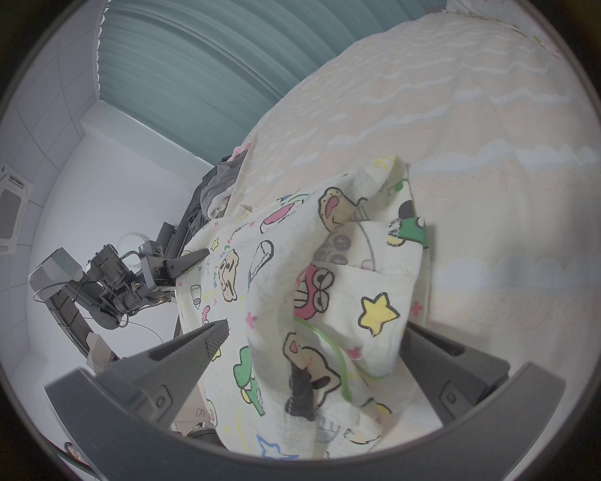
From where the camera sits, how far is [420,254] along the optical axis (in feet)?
0.22

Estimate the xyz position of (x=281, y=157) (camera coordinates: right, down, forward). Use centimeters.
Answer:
(-3.7, -16.8, 30.2)

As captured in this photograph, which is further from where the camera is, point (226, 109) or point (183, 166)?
point (183, 166)

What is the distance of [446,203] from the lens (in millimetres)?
77

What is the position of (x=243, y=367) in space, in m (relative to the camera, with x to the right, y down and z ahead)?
(-0.040, 0.090, 0.094)

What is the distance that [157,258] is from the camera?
19.8 centimetres

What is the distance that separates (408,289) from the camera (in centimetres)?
6.3

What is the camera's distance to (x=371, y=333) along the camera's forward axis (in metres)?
0.07

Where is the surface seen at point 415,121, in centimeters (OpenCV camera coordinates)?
(10.8, -11.2, 11.0)

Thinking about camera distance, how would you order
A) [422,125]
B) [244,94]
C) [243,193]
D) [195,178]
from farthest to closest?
1. [195,178]
2. [244,94]
3. [243,193]
4. [422,125]

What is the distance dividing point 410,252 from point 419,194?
0.169 ft

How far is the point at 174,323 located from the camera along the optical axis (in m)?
1.99

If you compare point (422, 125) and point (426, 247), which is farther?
point (422, 125)

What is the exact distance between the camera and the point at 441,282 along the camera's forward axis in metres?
0.07

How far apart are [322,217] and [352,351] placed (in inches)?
2.73

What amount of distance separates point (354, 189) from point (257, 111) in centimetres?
178.3

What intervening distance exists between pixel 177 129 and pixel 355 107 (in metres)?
2.52

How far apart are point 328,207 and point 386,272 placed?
0.148 ft

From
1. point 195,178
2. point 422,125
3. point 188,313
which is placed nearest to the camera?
point 422,125

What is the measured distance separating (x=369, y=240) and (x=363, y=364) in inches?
2.50

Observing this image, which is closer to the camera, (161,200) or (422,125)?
(422,125)

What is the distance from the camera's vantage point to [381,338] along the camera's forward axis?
2.41 inches

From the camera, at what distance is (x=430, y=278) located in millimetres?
73
